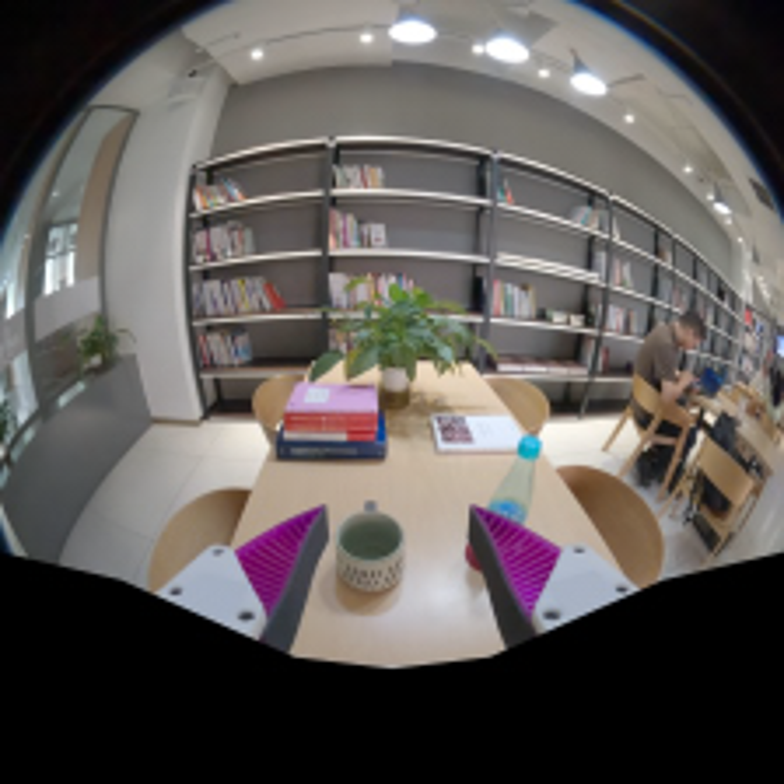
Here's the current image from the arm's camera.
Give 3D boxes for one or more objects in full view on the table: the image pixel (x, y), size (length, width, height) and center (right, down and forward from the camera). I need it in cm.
1. ceramic mug: [369, 547], [10.5, 9.9, 9.2], [-2.9, 23.5, 39.9] cm

